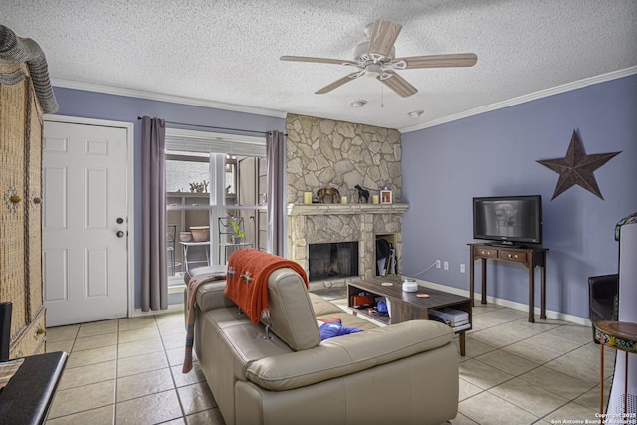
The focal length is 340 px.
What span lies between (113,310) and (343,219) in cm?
315

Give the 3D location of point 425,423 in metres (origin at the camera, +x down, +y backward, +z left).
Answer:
(0.97, -1.58, -0.49)

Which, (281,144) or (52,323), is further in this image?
(281,144)

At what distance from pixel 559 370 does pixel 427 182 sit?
10.6ft

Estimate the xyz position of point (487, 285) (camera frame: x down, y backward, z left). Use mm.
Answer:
(940, -4434, -2182)

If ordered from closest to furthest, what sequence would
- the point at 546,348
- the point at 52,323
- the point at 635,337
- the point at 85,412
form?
1. the point at 635,337
2. the point at 85,412
3. the point at 546,348
4. the point at 52,323

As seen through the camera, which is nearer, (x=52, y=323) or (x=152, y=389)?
(x=152, y=389)

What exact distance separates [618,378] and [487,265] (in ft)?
9.71

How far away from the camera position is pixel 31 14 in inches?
90.7

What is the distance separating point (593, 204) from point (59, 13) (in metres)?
4.80

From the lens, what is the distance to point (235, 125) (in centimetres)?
439

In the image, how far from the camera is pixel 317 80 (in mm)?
3477

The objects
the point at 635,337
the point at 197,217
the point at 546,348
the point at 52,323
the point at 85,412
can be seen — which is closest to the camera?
the point at 635,337

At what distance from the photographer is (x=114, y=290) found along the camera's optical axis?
373cm

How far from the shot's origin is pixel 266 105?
14.2ft

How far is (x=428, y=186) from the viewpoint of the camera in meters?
5.29

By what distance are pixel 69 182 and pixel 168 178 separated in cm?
100

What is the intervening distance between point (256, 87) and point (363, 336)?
9.82 ft

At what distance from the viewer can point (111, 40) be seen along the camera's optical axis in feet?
8.68

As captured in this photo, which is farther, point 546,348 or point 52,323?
point 52,323

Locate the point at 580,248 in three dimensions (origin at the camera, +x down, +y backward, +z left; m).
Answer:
(0.37, -3.53, -2.70)

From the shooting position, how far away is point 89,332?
10.9ft

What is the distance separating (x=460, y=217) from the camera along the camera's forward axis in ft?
15.7
